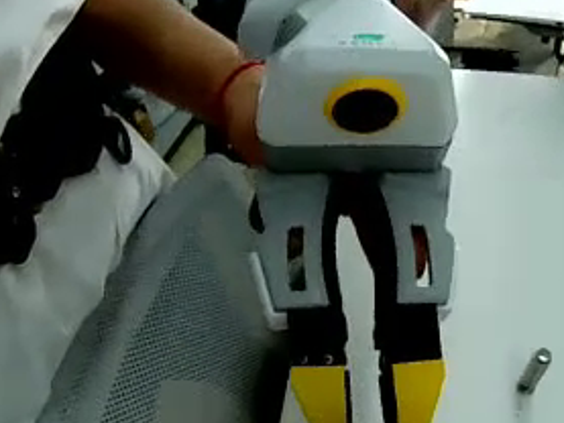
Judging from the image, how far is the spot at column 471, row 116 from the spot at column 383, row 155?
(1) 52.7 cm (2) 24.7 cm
1
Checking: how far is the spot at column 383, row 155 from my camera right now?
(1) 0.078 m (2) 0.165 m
2
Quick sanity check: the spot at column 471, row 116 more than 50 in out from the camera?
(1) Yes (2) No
2
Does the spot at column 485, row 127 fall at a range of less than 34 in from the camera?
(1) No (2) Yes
2
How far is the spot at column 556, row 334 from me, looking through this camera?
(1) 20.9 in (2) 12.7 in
2
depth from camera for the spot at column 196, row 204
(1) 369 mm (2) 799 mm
1
